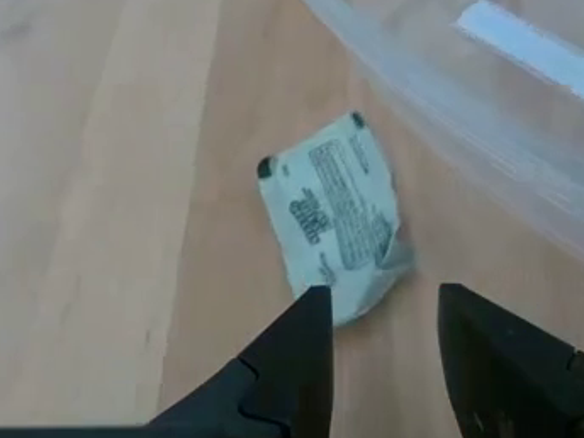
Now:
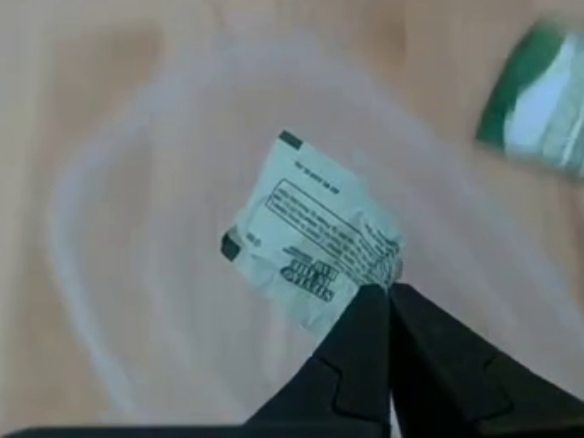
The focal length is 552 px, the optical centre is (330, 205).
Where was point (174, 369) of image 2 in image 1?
[381, 158]
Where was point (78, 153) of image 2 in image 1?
[261, 4]
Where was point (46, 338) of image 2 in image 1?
[234, 155]
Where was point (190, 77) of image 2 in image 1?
out of view
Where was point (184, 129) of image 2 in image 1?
out of view
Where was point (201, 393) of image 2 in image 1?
[417, 174]
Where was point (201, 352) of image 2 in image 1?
[412, 137]
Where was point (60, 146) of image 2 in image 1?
[242, 3]
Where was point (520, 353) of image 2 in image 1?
out of view
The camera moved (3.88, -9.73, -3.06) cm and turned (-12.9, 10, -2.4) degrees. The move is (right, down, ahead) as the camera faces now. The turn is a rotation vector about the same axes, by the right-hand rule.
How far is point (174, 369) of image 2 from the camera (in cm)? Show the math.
Same point in image 1: (381, 158)
Lens distortion: small
Without the rotation = (381, 158) rotated by (12.9, -10, 2.4) degrees = (289, 28)
Shift in y = 28 − 369 = -341 px
Pixels from centre = 28 − 205 = -177 px
Depth = (focal length × move down − pixels from centre × move ahead) / shift = (552 × (-9.73) − (-177) × (-3.06)) / (-341) = (-5370.96 − 541.62) / (-341) = -5912.58 / (-341) = 17.3 cm
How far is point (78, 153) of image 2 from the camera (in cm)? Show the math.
Same point in image 1: (261, 4)
Lens distortion: small
Without the rotation = (261, 4) rotated by (12.9, -10, 2.4) degrees = (157, -170)
Shift in y = -170 − 153 = -323 px
Pixels from centre = -170 − 205 = -375 px
Depth = (focal length × move down − pixels from centre × move ahead) / shift = (552 × (-9.73) − (-375) × (-3.06)) / (-323) = (-5370.96 − 1147.5) / (-323) = -6518.46 / (-323) = 20.2 cm
